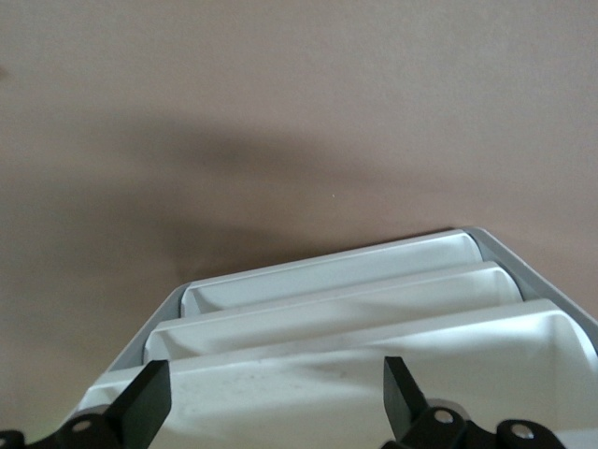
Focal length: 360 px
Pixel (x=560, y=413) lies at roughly 18 cm from the camera.
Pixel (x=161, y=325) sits 28 cm from the camera.
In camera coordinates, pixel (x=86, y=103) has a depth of 30 cm.
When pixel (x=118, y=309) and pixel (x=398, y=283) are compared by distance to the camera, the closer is pixel (x=398, y=283).
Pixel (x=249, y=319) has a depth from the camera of 26 cm.
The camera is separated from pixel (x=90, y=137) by 31 cm.
